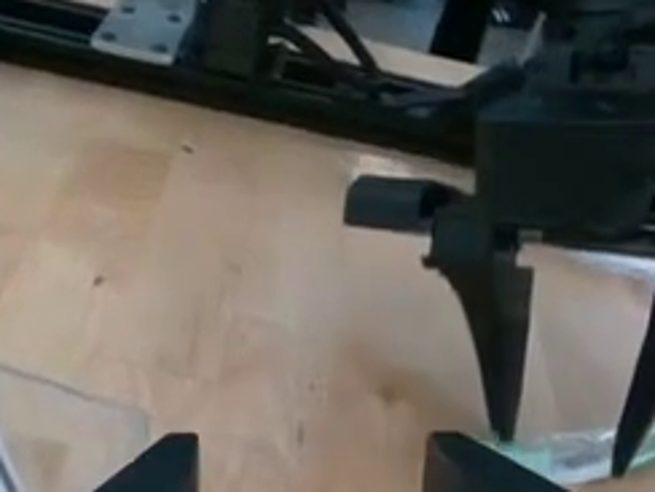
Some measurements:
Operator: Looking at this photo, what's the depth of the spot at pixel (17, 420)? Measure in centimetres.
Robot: 28.9 cm
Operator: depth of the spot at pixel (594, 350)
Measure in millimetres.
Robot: 413 mm
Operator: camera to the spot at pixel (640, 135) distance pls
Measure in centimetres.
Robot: 25.2 cm
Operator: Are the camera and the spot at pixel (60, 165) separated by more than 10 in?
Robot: Yep
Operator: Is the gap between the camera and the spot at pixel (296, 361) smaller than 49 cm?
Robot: Yep
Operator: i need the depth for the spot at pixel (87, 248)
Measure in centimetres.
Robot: 38.0 cm
